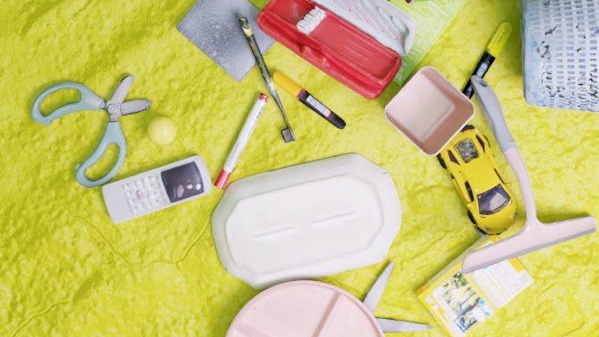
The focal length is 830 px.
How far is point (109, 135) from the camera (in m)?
1.149
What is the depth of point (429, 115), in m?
1.051
